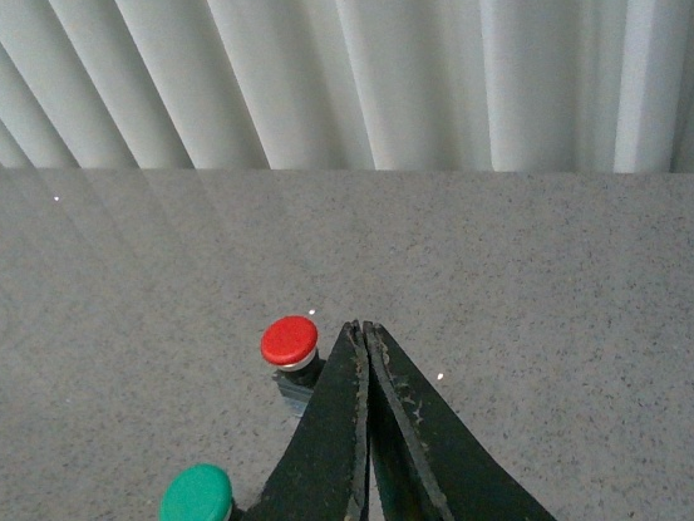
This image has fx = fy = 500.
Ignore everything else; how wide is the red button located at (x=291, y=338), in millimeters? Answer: 36 millimeters
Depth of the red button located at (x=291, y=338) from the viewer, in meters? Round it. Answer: 0.32 meters
